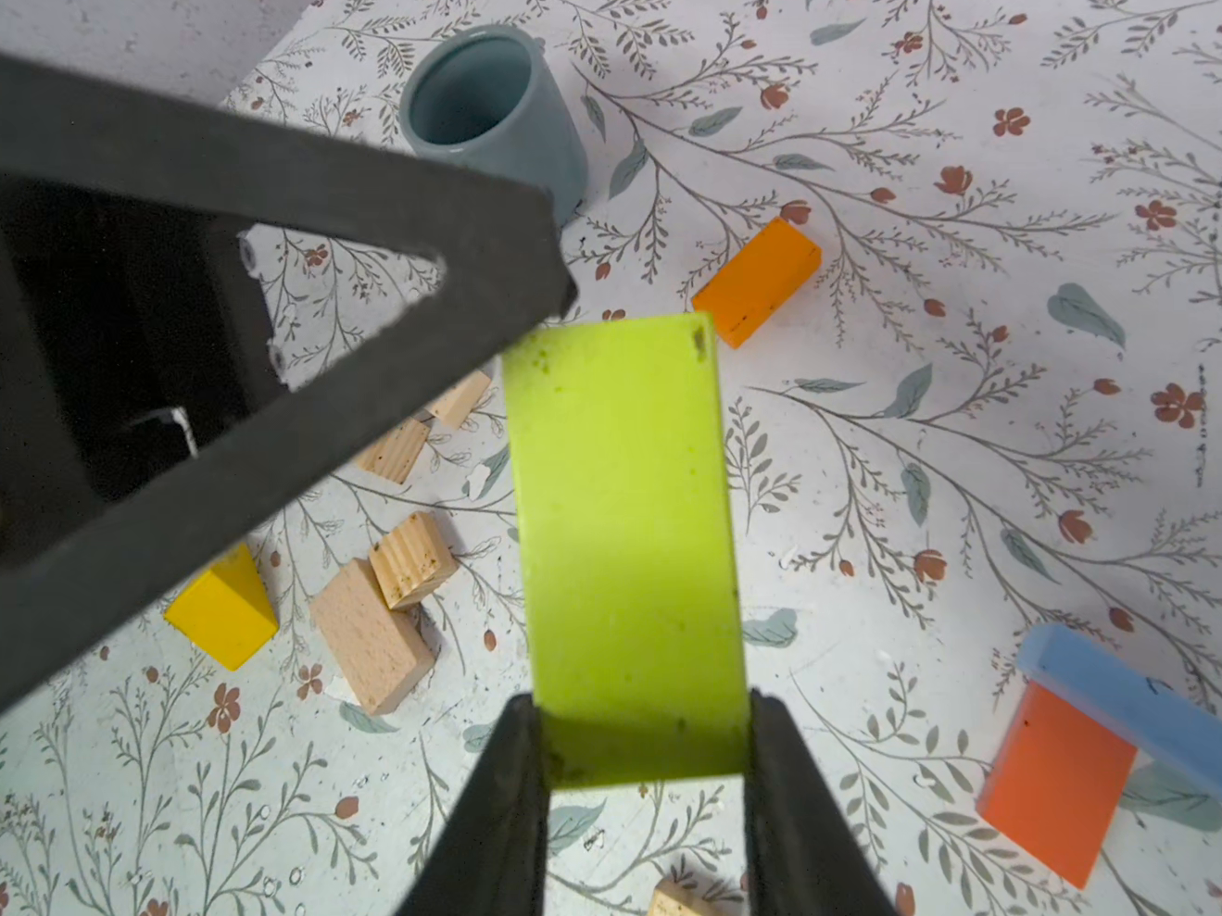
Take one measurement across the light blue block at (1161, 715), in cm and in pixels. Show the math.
Real size ≈ 1.8 cm
Edges: (1140, 750), (1176, 693)
Size in the image = √((1176 - 1140)² + (750 - 693)²) = 67 px
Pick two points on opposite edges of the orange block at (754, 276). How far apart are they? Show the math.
Real size ≈ 3.1 cm
Edges: (735, 256), (782, 305)
Size in the image = √((782 - 735)² + (305 - 256)²) = 68 px
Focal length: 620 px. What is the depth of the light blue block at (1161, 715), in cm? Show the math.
Distance from the camera = focal length · real size / size in the image = 620 · 1.8 / 67 = 16.7 cm
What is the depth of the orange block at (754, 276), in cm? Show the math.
Distance from the camera = focal length · real size / size in the image = 620 · 3.1 / 68 = 28.3 cm
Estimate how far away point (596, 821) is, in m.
0.235
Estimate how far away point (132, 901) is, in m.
0.269
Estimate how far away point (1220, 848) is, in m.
0.190
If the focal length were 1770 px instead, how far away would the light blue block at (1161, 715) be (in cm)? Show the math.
Distance from the camera = focal length · real size / size in the image = 1770 · 1.8 / 67 = 47.6 cm
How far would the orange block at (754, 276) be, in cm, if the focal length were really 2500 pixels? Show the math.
Distance from the camera = focal length · real size / size in the image = 2500 · 3.1 / 68 = 114.0 cm
